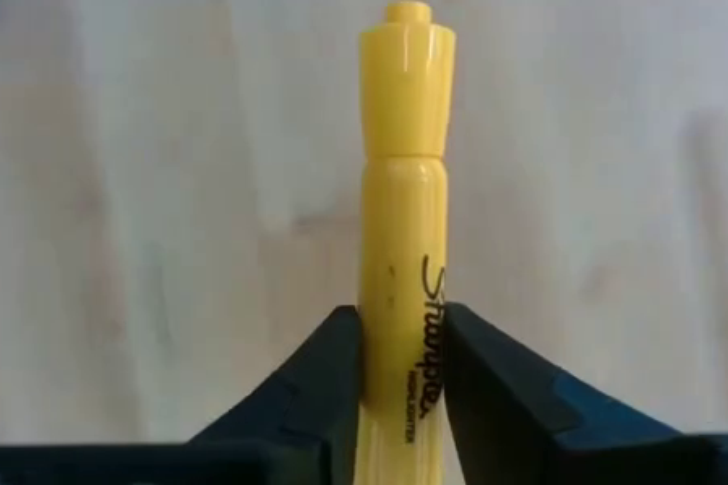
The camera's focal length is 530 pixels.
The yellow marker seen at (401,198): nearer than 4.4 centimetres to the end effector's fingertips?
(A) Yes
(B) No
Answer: A
